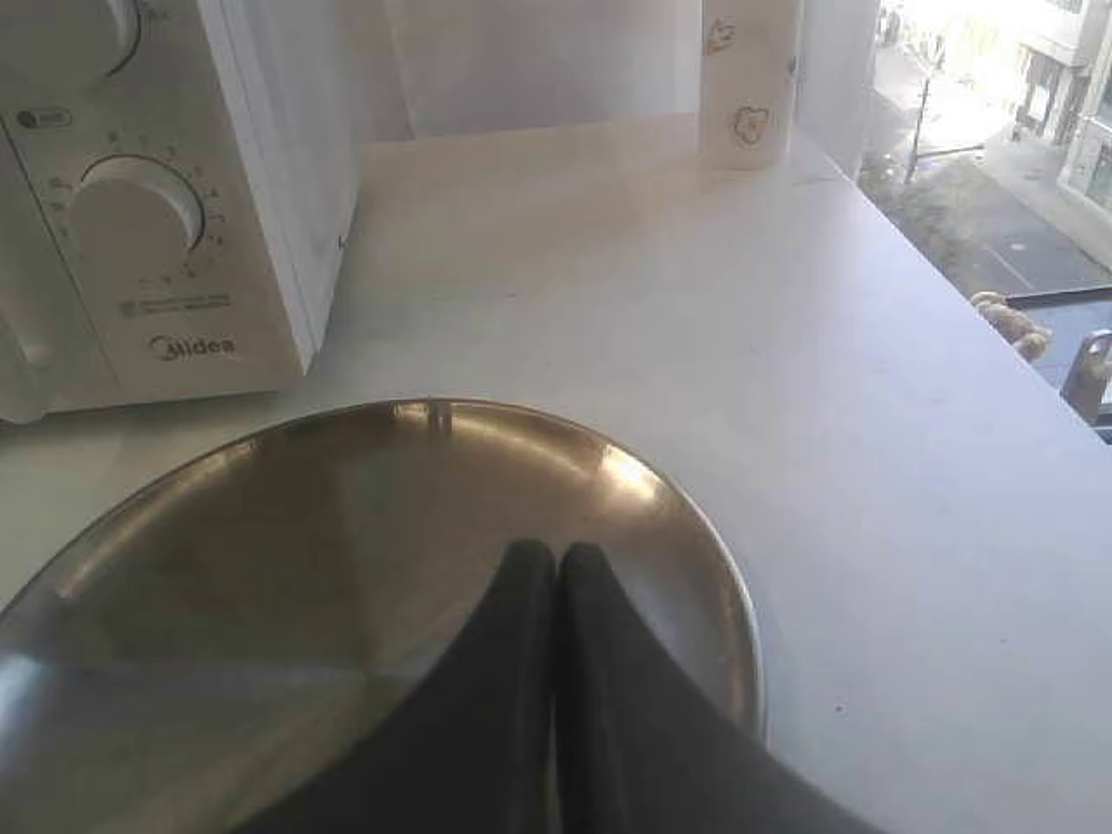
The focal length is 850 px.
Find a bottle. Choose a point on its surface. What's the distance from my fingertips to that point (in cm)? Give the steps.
Where the fingertips would meet: at (550, 609), depth ≈ 12.0 cm
Bottle: at (753, 79), depth ≈ 57.5 cm
Forward = object depth - fingertip depth = 57.5 - 12.0 = 45.5 cm
Right of the fingertips ≈ 13.3 cm
Down from the fingertips ≈ -23.4 cm
Straight-line distance = √(forward² + right² + down²) = √(45.5² + 13.3² + (-23.4)²) = 52.9 cm
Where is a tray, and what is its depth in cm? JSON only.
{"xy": [193, 591], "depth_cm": 31.0}
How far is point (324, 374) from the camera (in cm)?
43.3
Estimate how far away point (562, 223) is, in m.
0.55
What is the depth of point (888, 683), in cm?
26.8
